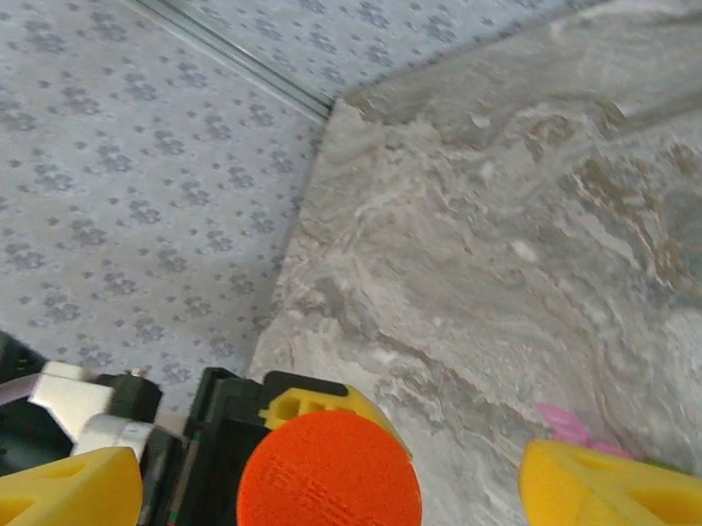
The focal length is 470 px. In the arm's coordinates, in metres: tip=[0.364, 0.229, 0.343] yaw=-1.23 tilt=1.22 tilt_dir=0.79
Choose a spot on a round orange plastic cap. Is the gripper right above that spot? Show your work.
Round orange plastic cap: pixel (329, 501)
Where the gripper would land: right of the image
Gap right in the image ≈ -0.027 m
Gap up in the image ≈ -0.002 m
Image right, in the arm's axes = (cos(yaw), sin(yaw)) = (cos(-1.23), sin(-1.23)) = (0.334, -0.942)
Image up, in the arm's axes = (-sin(yaw), cos(yaw)) = (0.942, 0.334)
Move = gap right · image right + gap up · image up = -0.027 · (0.334, -0.942) + (-0.002) · (0.942, 0.334) = (-0.011, 0.025) m
Goal = tip + move = (0.364, 0.229) + (-0.011, 0.025) = (0.353, 0.254) m
Distance to move = √((-0.011)² + 0.025²) = 0.027 m
Lined up (within 0.02 m)? 0.027 ≥ 0.02, so no
